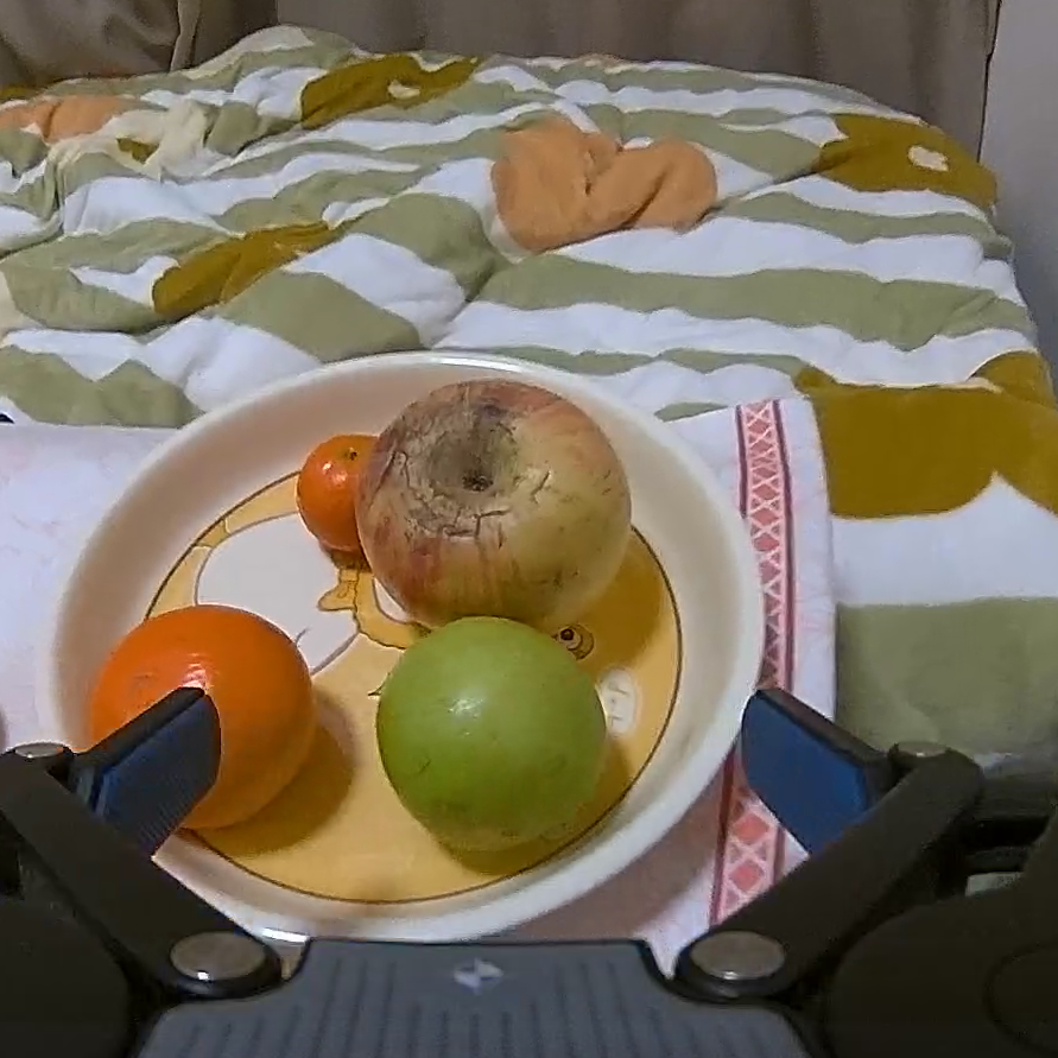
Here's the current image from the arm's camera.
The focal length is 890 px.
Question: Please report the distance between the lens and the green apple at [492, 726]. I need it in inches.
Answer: About 7.2 in from the camera.

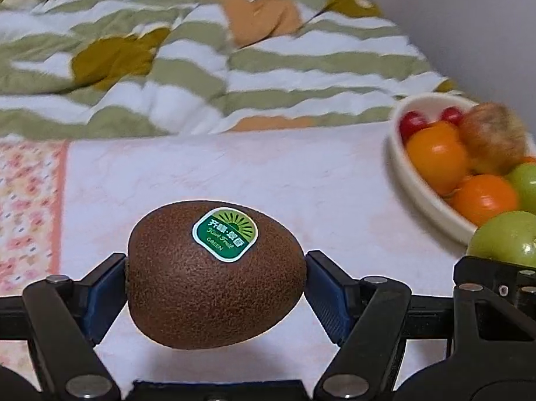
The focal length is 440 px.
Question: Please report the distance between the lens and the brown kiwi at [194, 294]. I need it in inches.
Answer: About 4.9 in from the camera.

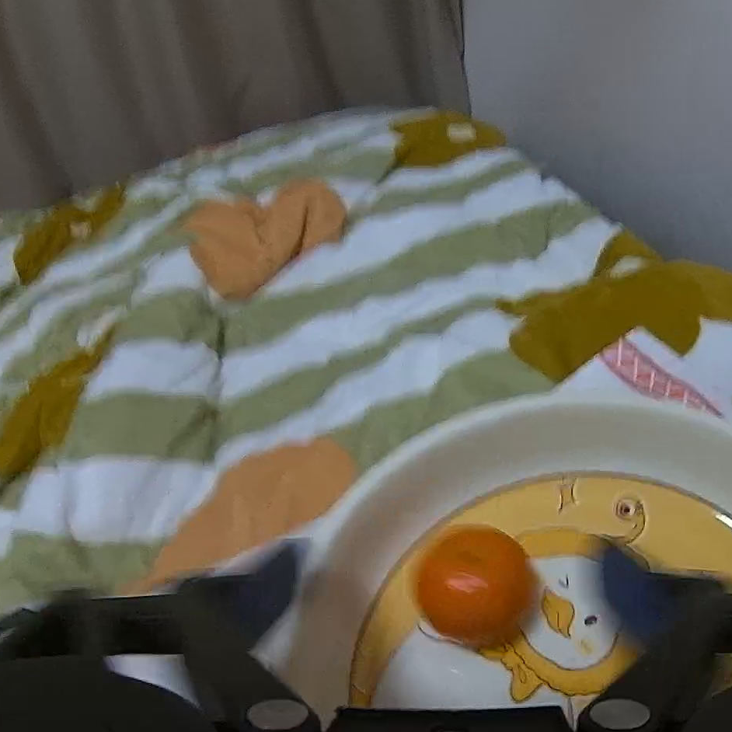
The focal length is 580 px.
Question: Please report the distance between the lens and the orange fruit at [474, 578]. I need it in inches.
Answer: About 6.6 in from the camera.

